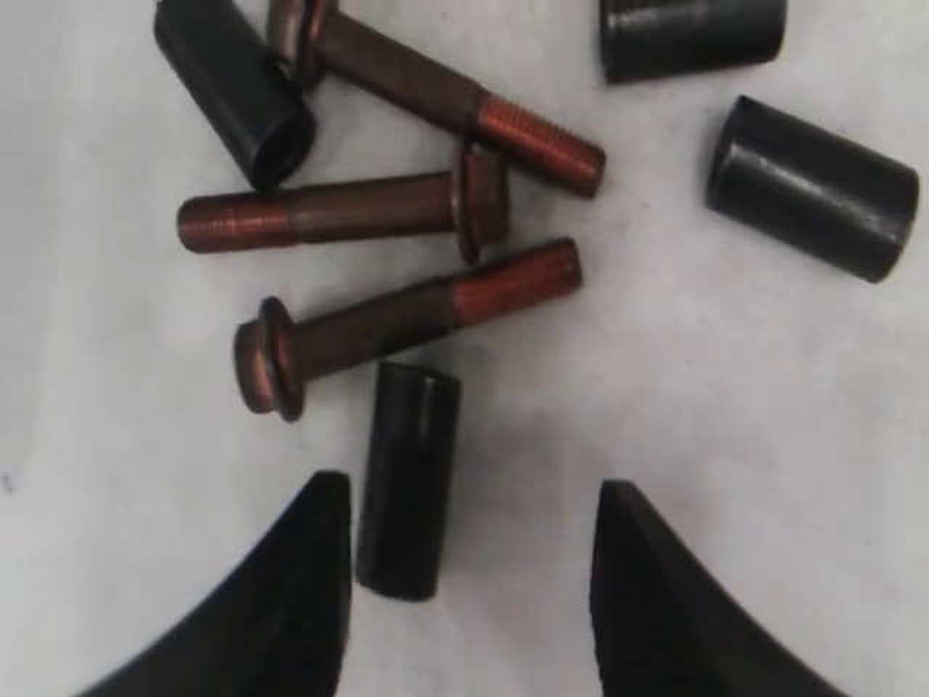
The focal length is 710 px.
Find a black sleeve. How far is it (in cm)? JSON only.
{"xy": [410, 481], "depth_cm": 13.9}
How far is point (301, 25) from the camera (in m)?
0.148
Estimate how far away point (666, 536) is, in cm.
9.9
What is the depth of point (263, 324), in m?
0.141
